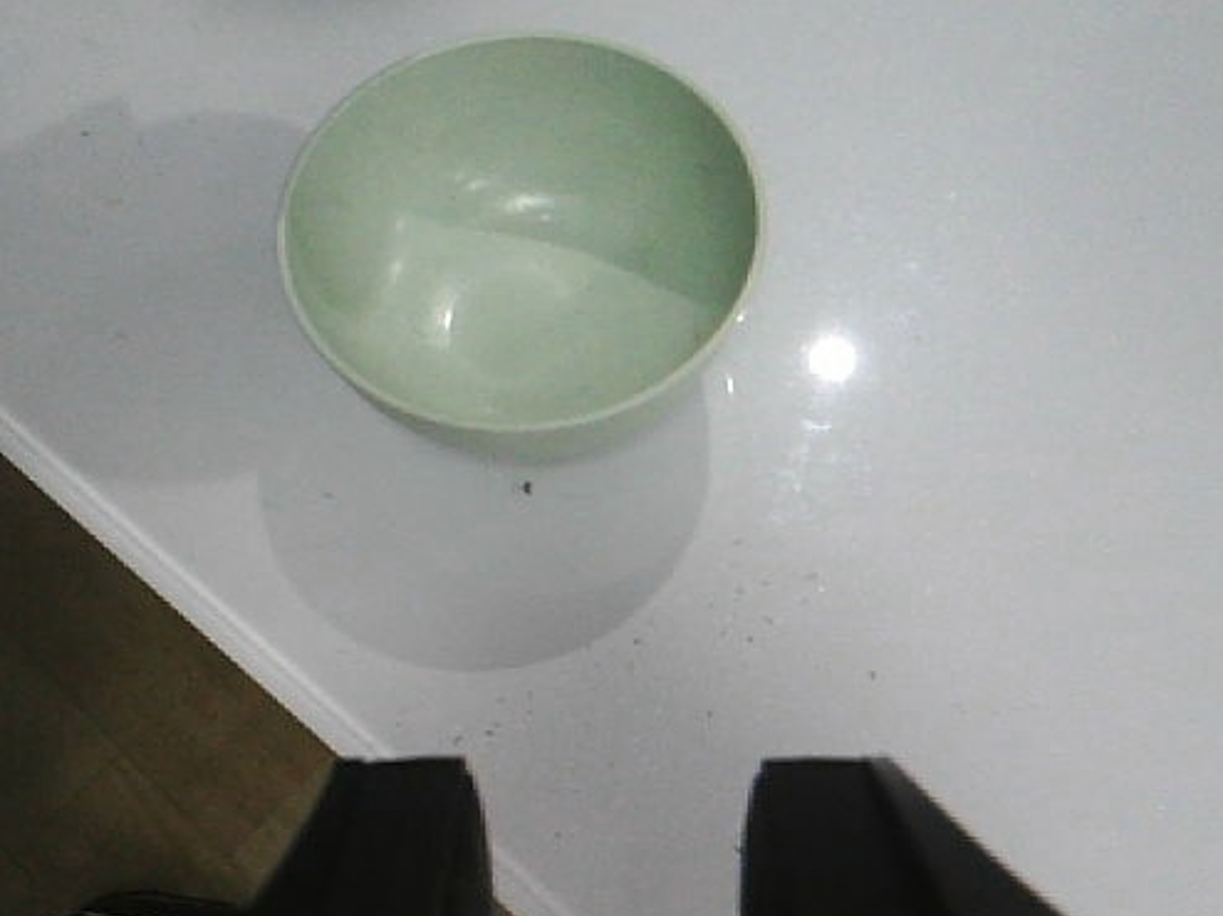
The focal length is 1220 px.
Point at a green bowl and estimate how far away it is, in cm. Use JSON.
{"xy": [521, 219], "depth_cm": 40.1}
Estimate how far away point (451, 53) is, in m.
0.357
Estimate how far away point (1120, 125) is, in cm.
41.9
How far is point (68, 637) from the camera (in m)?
1.131
